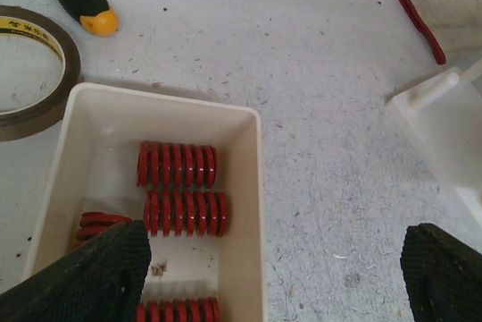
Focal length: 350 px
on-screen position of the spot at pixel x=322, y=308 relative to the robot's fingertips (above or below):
Below.
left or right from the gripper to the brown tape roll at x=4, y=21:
Left.
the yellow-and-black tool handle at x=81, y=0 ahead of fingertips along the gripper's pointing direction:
8 inches.
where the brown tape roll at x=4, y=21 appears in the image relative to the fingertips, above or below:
Above.
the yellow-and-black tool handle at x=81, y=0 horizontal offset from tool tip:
6 inches left.
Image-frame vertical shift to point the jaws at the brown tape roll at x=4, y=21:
Up.
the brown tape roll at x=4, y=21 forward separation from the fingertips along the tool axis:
7 inches.
